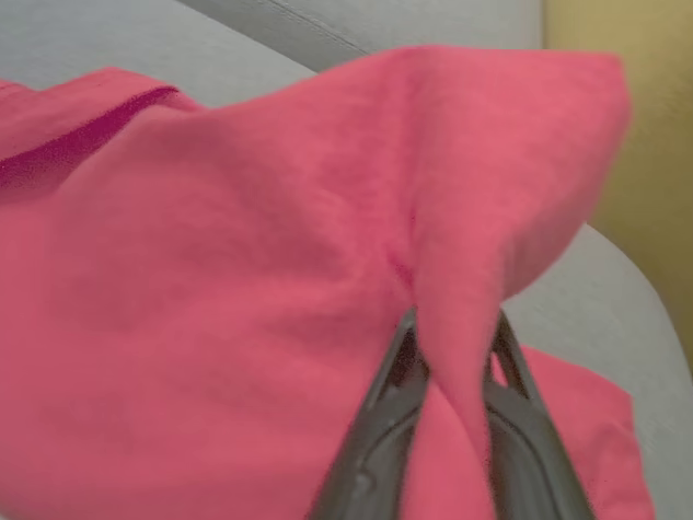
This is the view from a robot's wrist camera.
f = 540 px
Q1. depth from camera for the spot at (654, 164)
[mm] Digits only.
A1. 424

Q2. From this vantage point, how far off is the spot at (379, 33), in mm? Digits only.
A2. 486

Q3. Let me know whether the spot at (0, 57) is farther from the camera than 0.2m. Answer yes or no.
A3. Yes

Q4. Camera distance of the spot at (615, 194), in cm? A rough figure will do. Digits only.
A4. 45

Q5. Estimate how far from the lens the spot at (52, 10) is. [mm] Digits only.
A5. 306

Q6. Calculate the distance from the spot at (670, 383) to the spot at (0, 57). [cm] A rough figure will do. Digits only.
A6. 40

